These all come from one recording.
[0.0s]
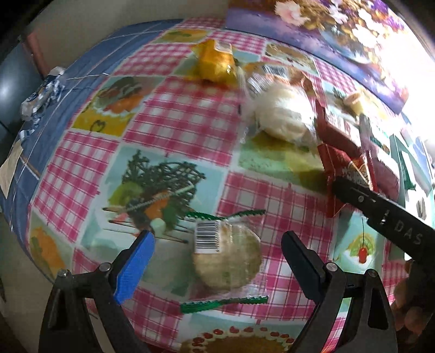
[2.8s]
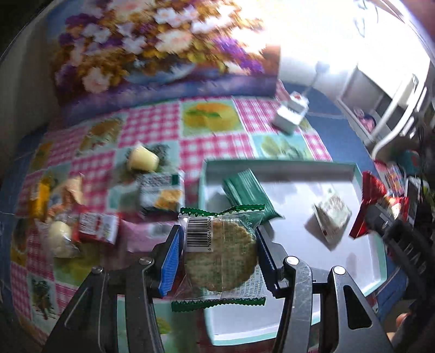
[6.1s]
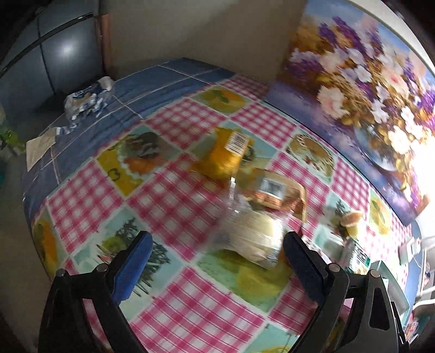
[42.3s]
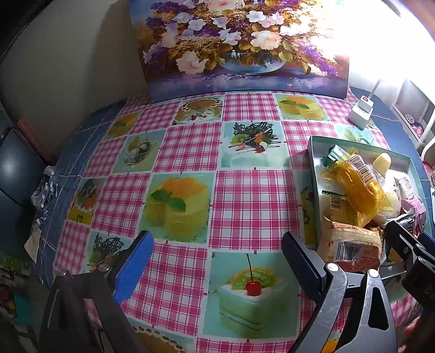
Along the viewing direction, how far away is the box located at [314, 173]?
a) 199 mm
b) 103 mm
a) 199 mm
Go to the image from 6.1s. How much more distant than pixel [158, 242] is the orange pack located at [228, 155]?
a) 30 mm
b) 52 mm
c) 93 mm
a) 30 mm
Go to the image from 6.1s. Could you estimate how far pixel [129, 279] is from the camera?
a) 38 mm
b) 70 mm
b) 70 mm
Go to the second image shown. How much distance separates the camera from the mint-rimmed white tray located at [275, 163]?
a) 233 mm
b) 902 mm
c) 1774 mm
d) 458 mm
a) 233 mm
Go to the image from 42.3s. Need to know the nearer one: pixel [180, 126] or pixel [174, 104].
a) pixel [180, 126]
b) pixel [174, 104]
a) pixel [180, 126]
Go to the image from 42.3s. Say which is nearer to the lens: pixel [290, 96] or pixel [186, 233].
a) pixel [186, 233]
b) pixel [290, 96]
a) pixel [186, 233]
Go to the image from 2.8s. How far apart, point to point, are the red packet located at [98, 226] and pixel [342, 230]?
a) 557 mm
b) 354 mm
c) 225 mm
b) 354 mm
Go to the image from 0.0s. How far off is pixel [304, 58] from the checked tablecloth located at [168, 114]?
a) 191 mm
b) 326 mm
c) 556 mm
b) 326 mm
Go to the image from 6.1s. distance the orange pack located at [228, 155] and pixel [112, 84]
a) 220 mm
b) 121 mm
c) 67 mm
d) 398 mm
d) 398 mm
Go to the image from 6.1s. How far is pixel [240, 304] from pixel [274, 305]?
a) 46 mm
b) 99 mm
a) 46 mm
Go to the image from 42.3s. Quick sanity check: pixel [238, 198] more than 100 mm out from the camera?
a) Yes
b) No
a) Yes
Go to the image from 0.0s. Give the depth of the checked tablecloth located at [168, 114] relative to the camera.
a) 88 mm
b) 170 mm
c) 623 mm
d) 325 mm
b) 170 mm
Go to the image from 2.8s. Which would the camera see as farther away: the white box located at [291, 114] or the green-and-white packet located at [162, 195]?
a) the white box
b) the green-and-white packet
a) the white box
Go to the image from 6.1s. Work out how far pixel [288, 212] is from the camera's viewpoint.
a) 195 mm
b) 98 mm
a) 195 mm
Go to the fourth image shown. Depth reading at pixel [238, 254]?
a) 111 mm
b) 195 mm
b) 195 mm
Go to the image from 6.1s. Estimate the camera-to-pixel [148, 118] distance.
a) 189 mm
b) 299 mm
b) 299 mm
